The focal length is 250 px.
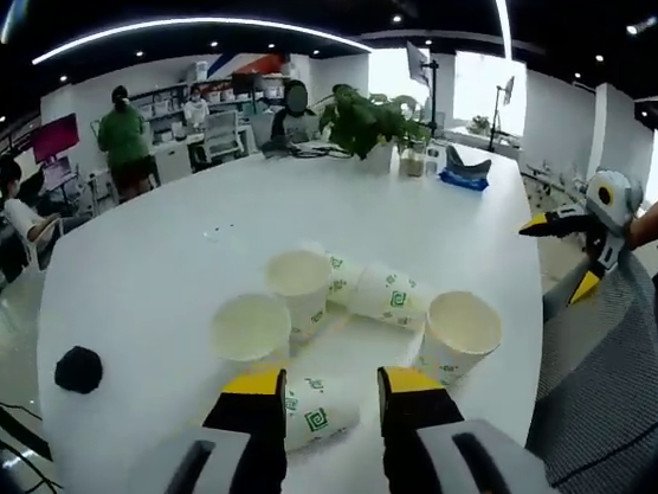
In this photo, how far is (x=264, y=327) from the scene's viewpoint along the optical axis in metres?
0.198

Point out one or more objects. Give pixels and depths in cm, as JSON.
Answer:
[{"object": "cups", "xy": [389, 294], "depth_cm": 26.0}]

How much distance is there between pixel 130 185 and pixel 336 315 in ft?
7.608

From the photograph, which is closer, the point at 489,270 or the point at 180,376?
the point at 180,376

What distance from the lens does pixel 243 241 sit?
0.462 m

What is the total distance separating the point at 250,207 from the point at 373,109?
1.630ft

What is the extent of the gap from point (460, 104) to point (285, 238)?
226.92 inches

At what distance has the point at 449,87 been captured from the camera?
4294mm

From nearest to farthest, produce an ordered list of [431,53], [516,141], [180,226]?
1. [180,226]
2. [516,141]
3. [431,53]

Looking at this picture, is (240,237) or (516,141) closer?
(240,237)

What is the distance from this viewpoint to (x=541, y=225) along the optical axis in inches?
9.96

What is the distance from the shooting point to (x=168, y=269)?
384mm

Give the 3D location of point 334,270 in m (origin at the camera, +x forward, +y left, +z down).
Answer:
(0.293, -0.006, 0.028)

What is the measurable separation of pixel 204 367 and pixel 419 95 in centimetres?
591.9

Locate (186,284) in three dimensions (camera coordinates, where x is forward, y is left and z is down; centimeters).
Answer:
(35.1, 22.9, 6.0)

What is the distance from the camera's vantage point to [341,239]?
0.460 m

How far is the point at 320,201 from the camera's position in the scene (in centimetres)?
61.0

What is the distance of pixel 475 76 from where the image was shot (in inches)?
148.47
